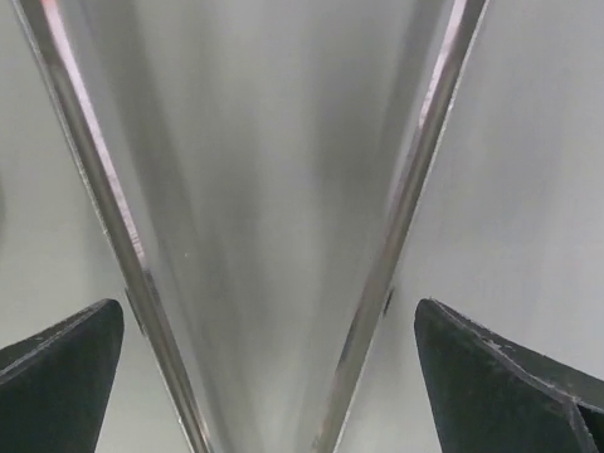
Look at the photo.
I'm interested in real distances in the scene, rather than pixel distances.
> Now find how far the point at (x=146, y=253) is from the point at (x=583, y=340). Use a full sentence.
The point at (x=583, y=340) and the point at (x=146, y=253) sit about 6.1 inches from each other.
> Now find how far the point at (x=97, y=352) is from the point at (x=238, y=214). Use a full sentence.
The point at (x=238, y=214) and the point at (x=97, y=352) sit about 2.3 inches from each other.
> Now find how far the point at (x=278, y=417) is from the point at (x=79, y=93). Use a full sentence.
The point at (x=79, y=93) and the point at (x=278, y=417) sit about 5.0 inches from each other.
